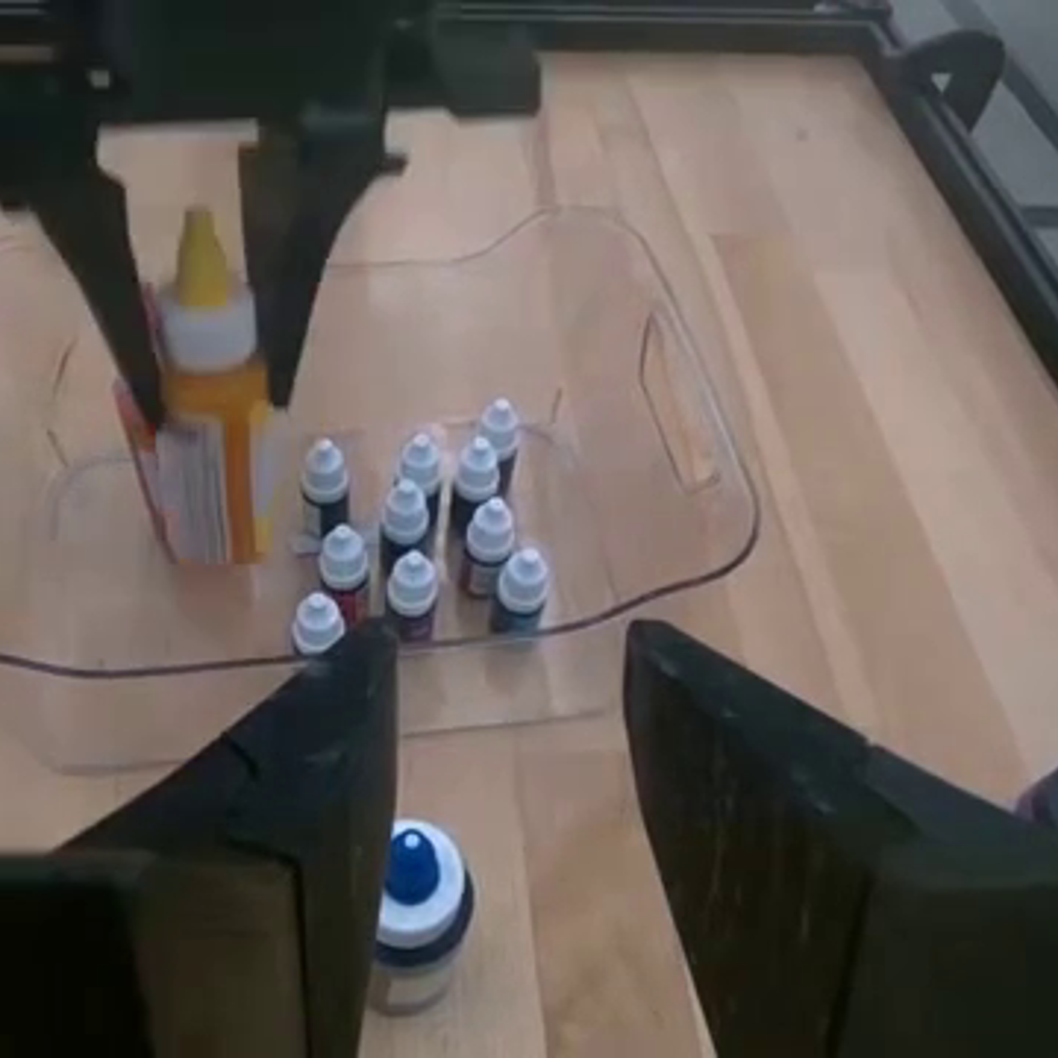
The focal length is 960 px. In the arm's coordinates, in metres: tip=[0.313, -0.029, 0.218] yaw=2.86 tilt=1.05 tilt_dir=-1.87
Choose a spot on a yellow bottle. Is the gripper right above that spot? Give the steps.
Yellow bottle: pixel (218, 412)
Going straight down, the gripper lands: below the image
Offset right in the image ~ -0.065 m
Offset up in the image ~ 0.149 m
Image right, in the arm's axes = (cos(yaw), sin(yaw)) = (cos(2.86), sin(2.86)) = (-0.961, 0.278)
Image up, in the arm's axes = (-sin(yaw), cos(yaw)) = (-0.278, -0.961)
Move = offset right * image right + offset up * image up = -0.065 * (-0.961, 0.278) + 0.149 * (-0.278, -0.961) = (0.021, -0.161) m
New position = tip + move = (0.313, -0.029) + (0.021, -0.161) = (0.334, -0.190) m
Length of the move = sqrt(0.021**2 + (-0.161)**2) = 0.162 m
Lined up (within 0.02 m)? 0.162 >= 0.02, so no
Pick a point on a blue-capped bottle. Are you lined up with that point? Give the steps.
Blue-capped bottle: pixel (415, 889)
Going straight down, the gripper lands: below the image
Offset right in the image ~ -0.004 m
Offset up in the image ~ 0.026 m
Image right, in the arm's axes = (cos(yaw), sin(yaw)) = (cos(2.86), sin(2.86)) = (-0.961, 0.278)
Image up, in the arm's axes = (-sin(yaw), cos(yaw)) = (-0.278, -0.961)
Move = offset right * image right + offset up * image up = -0.004 * (-0.961, 0.278) + 0.026 * (-0.278, -0.961) = (-0.003, -0.026) m
New position = tip + move = (0.313, -0.029) + (-0.003, -0.026) = (0.310, -0.055) m
Length of the move = sqrt((-0.003)**2 + (-0.026)**2) = 0.026 m
Lined up (within 0.02 m)? 0.026 >= 0.02, so no
